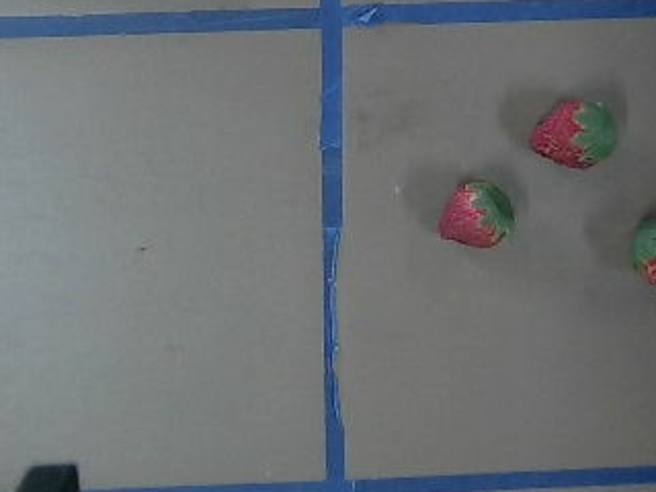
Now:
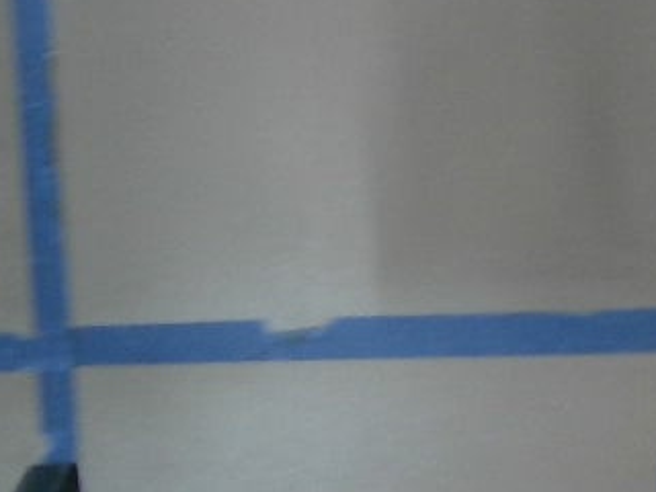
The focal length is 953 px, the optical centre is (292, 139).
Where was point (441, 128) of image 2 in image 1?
out of view
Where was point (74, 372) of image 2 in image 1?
out of view
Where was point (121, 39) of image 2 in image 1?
out of view
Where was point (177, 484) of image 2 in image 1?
out of view
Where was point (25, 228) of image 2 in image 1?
out of view
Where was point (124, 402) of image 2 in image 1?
out of view
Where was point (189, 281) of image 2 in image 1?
out of view
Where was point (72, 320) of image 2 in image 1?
out of view
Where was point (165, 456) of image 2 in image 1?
out of view
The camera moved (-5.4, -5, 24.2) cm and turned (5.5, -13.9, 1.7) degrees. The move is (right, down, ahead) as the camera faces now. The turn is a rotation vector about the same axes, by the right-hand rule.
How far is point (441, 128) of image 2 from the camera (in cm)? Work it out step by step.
In image 1: out of view, so can't triangulate
Depth by eye ≈ 21.1 cm
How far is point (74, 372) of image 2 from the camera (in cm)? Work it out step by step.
In image 1: out of view, so can't triangulate
Depth by eye ≈ 23.3 cm
